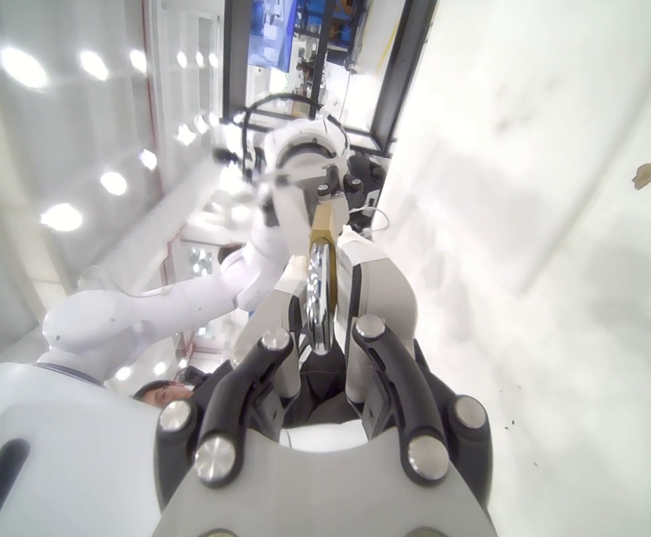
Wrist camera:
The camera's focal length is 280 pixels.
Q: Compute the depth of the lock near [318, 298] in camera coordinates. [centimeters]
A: 10.1cm
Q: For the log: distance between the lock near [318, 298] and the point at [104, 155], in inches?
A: 204.3in
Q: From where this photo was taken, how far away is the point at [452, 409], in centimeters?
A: 7.1cm
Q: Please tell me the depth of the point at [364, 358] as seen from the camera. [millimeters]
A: 83mm
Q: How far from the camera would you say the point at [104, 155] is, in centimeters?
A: 390.0cm
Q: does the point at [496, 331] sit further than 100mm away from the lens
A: yep
